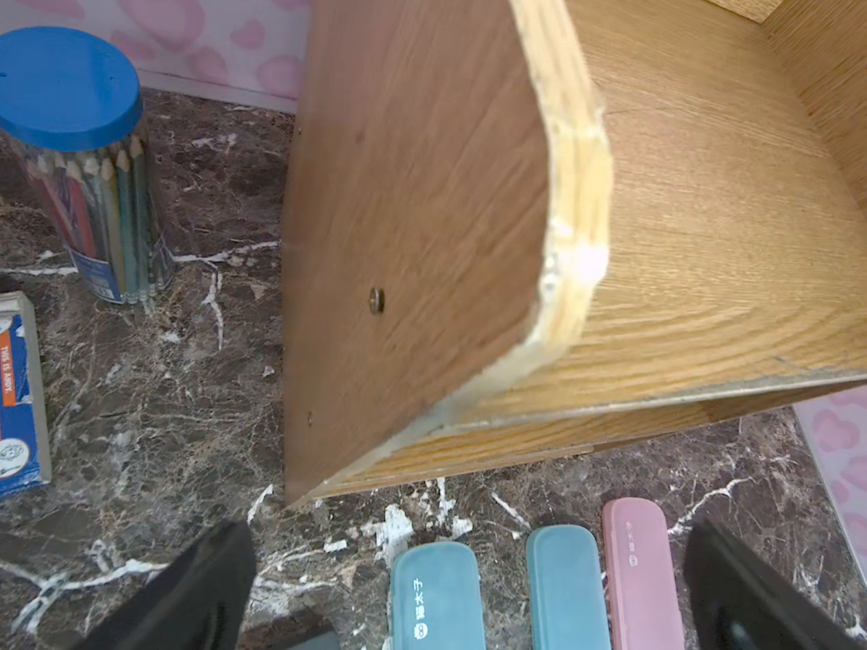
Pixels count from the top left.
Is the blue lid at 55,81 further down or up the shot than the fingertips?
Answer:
up
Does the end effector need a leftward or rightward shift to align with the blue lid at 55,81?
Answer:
left
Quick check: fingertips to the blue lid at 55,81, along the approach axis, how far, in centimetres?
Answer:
19.3 centimetres
